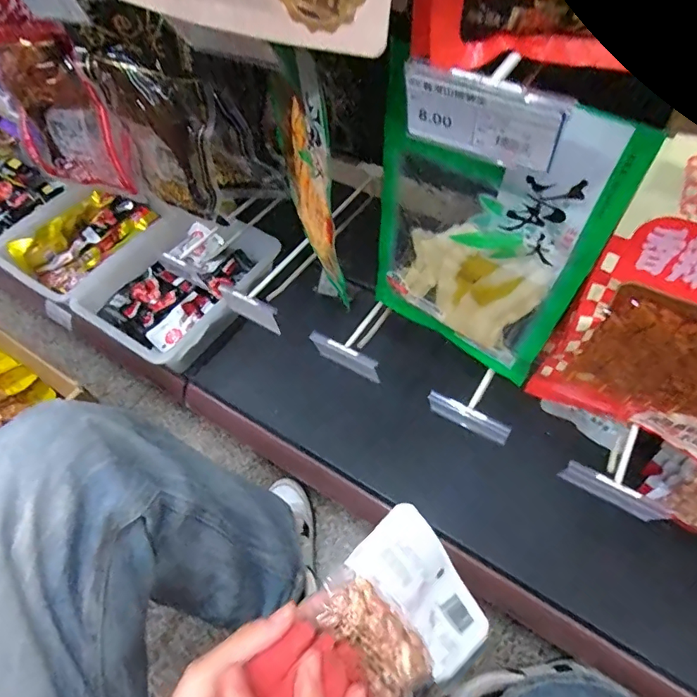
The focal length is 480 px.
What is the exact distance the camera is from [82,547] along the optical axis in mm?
354

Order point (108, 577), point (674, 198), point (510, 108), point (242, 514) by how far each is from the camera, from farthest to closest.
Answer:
point (242, 514)
point (108, 577)
point (674, 198)
point (510, 108)

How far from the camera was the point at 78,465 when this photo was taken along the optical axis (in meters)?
0.362

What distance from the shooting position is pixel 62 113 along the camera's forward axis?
1.780 feet

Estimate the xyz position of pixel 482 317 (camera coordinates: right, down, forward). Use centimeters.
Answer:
(11.8, -2.7, 42.1)

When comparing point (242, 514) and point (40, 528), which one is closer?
point (40, 528)

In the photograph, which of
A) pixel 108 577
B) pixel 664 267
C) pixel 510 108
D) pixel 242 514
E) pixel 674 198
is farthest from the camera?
pixel 242 514

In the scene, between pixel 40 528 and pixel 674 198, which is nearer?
pixel 674 198

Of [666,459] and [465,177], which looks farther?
[666,459]

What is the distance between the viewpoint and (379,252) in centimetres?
46.0

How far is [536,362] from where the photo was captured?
0.421 meters

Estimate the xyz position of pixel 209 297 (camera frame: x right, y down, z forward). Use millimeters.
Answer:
(-261, -96, 899)

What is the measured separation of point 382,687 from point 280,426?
2.087 feet

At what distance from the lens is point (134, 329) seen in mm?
875

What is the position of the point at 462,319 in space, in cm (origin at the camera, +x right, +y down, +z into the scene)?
(10.6, -2.6, 44.1)

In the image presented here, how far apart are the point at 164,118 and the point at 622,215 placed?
0.412m

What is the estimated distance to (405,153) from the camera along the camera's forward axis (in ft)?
1.151

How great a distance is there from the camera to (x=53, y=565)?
1.115ft

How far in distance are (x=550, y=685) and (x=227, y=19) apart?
2.282 ft

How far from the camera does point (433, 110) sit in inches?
9.60

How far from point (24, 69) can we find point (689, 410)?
73.9cm

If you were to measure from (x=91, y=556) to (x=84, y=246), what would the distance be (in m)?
0.841

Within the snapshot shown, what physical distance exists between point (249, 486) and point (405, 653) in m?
0.373
